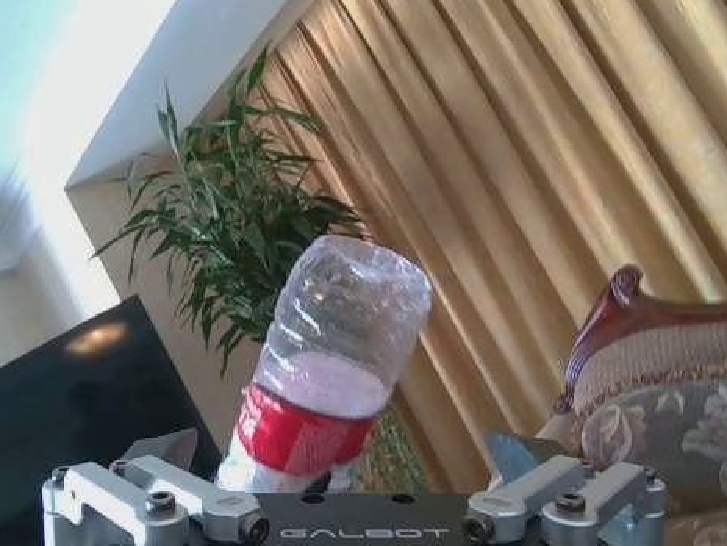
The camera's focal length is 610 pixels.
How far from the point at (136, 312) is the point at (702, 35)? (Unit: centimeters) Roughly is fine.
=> Estimated: 212 cm.
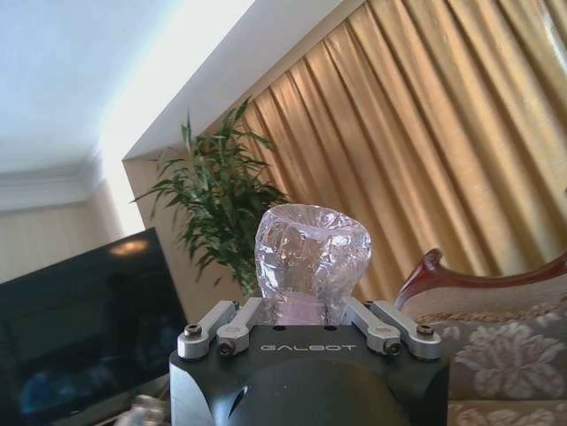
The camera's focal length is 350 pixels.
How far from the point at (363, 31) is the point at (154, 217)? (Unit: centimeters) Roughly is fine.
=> Estimated: 197 cm.
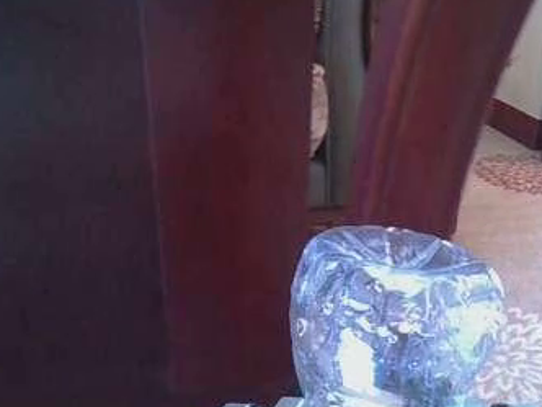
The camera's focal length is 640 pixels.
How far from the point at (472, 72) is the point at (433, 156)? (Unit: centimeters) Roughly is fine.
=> Estimated: 6 cm.
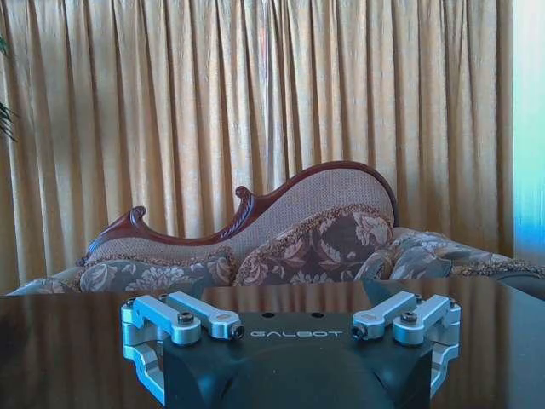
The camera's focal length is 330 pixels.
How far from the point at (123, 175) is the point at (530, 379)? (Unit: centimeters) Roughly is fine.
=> Estimated: 239 cm.
